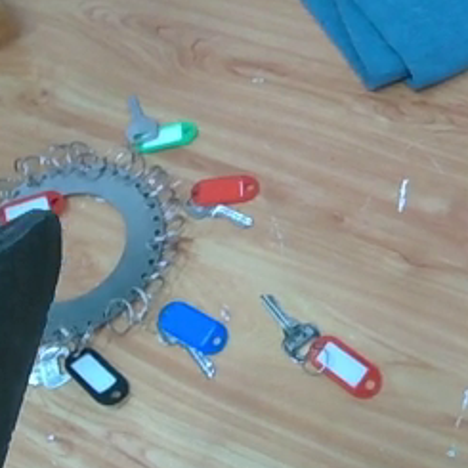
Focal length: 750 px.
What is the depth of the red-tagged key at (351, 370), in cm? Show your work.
True size ≈ 4.7 cm
Endpoints: (312, 345), (378, 387)
Size in the image = sqrt((378 - 312)^2 + (387 - 345)^2) = 78 px
Distance = focal length * true size / size in the image = 750 * 4.7 / 78 = 45.2 cm
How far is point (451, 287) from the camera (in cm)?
47.4
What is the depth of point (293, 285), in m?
0.49
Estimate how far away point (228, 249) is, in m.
0.51
